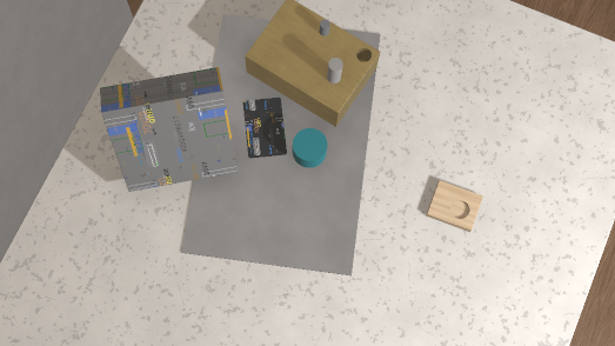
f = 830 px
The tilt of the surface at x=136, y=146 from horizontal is 66°.
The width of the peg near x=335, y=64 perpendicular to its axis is 19 mm.
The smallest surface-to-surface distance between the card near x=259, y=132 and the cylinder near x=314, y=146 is 8 mm.
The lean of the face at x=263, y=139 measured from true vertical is 90°.
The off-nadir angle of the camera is 18°.
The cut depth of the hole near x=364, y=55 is 35 mm.
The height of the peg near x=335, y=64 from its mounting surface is 40 mm.
